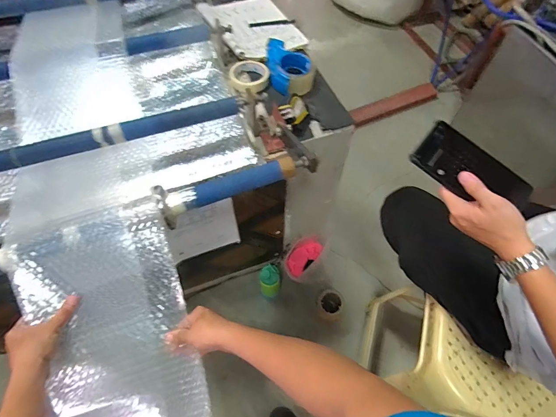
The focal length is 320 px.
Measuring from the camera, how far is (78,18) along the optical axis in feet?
2.701

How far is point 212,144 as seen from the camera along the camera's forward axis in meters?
0.711

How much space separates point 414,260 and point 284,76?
1.799 feet

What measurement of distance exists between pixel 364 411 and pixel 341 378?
42 mm

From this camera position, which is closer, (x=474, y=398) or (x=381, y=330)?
(x=474, y=398)

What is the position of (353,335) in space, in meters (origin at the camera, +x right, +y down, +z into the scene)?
(0.289, 0.486, 1.227)

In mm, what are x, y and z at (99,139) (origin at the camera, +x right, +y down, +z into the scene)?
(-334, -130, 618)

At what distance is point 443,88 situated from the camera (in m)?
2.004

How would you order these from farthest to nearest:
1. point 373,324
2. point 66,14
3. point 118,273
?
point 373,324
point 66,14
point 118,273

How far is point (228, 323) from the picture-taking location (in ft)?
1.491

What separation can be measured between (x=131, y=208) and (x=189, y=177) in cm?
17.2

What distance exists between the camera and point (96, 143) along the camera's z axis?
62.9 centimetres

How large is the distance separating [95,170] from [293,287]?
2.385ft

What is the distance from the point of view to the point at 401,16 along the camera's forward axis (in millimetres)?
2221

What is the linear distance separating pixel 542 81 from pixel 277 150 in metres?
1.279

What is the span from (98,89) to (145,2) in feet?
1.534

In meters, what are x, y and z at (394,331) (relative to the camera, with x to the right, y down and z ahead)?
(0.455, 0.476, 1.246)

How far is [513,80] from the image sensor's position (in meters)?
1.403

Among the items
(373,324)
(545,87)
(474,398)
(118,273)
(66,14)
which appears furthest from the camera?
(545,87)

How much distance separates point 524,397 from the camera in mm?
638

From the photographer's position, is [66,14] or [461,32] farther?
[461,32]

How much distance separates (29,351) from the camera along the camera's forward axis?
17.68 inches
